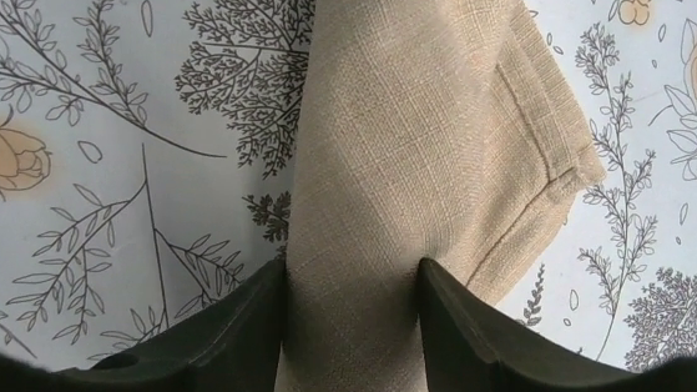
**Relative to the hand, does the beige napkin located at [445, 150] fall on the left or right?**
right

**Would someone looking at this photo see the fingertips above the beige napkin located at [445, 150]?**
no

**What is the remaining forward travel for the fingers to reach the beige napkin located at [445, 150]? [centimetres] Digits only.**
1.3

